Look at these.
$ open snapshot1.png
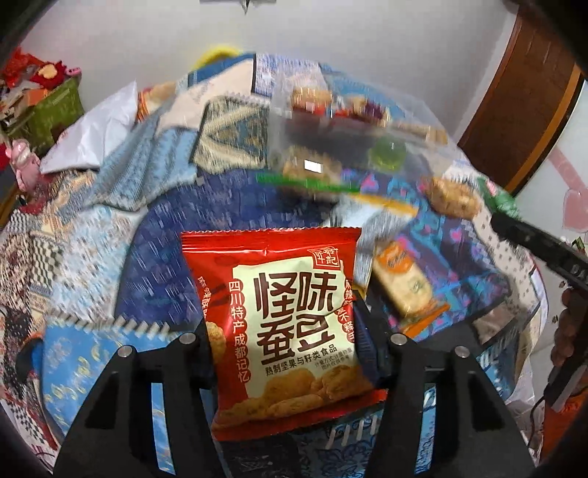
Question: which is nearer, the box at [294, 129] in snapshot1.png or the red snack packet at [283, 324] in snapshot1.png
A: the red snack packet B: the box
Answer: A

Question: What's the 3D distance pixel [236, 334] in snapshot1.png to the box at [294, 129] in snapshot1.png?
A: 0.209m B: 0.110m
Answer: A

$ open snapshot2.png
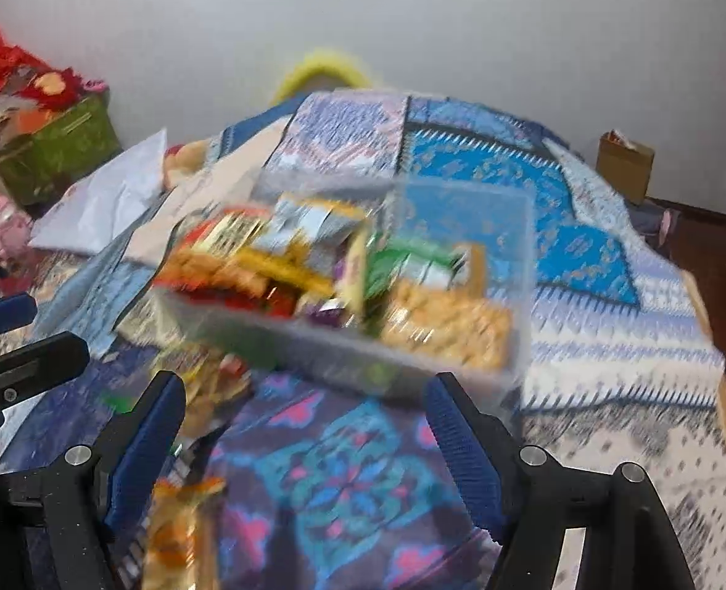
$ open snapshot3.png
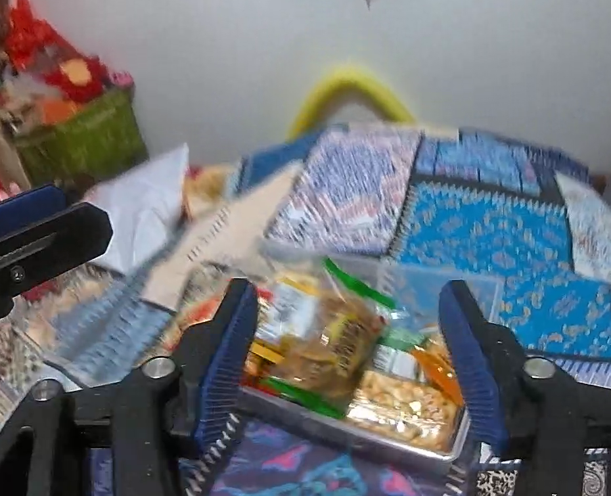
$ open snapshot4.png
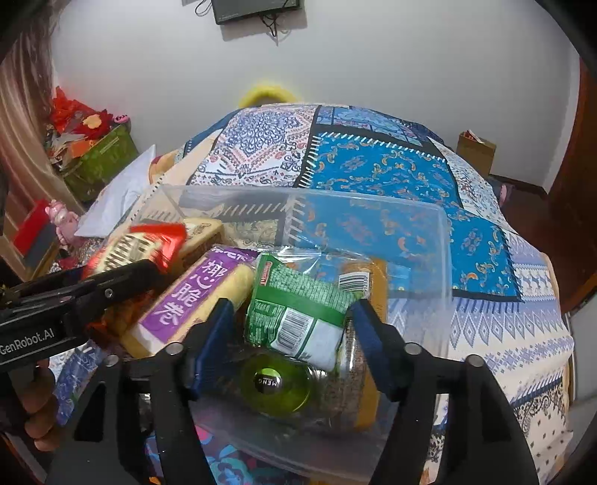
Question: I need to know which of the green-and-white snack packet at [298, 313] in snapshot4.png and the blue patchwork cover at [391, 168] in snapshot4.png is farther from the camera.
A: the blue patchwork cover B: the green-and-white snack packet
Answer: A

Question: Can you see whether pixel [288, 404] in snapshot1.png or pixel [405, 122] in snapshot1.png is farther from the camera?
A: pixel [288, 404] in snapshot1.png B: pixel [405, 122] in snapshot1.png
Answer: B

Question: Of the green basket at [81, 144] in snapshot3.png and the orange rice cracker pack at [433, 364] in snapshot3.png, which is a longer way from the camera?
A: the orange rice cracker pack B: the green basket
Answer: B

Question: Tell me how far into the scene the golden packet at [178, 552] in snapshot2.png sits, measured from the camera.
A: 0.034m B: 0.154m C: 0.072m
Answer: B

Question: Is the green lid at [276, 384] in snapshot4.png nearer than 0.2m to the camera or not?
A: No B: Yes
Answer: B

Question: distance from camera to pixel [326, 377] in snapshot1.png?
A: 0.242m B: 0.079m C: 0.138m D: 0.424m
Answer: B

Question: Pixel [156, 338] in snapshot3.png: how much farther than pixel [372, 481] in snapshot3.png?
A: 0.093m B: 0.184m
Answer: B

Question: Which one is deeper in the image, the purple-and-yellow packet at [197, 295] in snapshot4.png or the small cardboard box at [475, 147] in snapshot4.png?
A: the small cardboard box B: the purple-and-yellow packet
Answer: A

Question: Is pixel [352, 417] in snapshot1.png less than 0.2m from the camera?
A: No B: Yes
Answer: B

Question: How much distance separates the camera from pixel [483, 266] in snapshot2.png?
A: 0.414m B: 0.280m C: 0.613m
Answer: B

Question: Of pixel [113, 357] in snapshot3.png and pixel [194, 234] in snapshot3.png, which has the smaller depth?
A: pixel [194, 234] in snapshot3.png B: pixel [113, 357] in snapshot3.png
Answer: B

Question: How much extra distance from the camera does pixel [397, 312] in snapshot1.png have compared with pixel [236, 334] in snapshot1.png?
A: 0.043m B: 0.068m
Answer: B

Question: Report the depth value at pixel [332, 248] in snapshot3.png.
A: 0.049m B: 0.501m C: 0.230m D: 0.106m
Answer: B

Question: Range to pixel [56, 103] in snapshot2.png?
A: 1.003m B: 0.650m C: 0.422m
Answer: A

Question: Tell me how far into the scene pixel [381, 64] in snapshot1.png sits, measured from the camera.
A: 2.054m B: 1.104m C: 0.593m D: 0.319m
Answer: B

